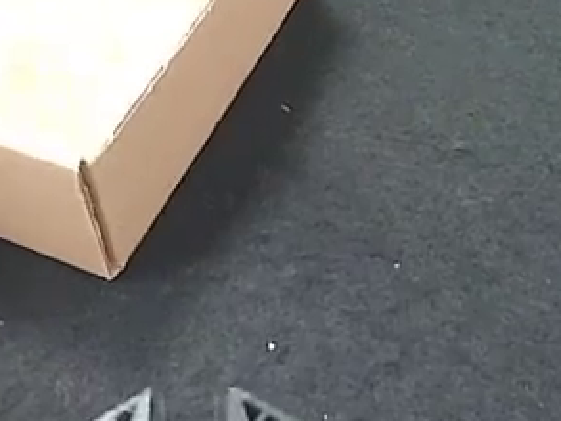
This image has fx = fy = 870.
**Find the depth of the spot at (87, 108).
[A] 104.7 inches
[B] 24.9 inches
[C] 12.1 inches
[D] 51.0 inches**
C

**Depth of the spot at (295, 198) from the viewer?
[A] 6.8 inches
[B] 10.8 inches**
B

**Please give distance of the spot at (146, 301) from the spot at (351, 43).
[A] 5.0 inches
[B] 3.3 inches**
A

